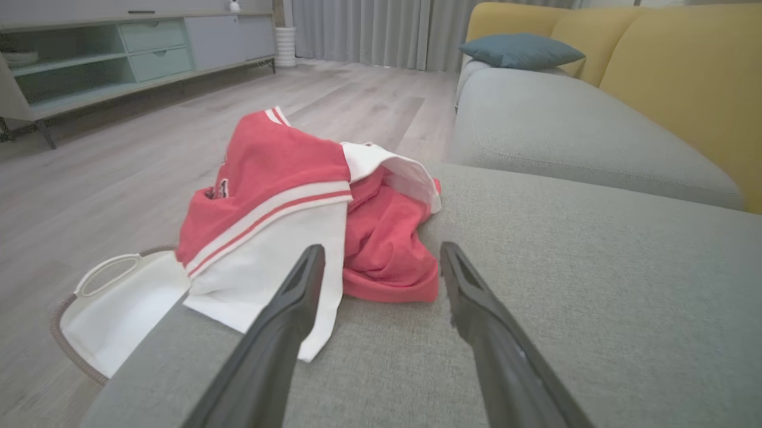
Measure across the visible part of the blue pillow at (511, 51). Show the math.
Physical span: about 59.5 cm
Edges: (462, 51), (578, 51)
Apparent span = 578 - 462 = 116 px
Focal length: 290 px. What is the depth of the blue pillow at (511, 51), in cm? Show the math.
Depth = focal length * physical span / apparent span = 290 * 59.5 / 116 = 148.8 cm
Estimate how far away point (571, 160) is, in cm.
56.5
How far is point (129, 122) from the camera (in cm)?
156.8
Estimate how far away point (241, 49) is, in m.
2.261
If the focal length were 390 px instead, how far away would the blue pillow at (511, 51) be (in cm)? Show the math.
Depth = focal length * physical span / apparent span = 390 * 59.5 / 116 = 200.0 cm
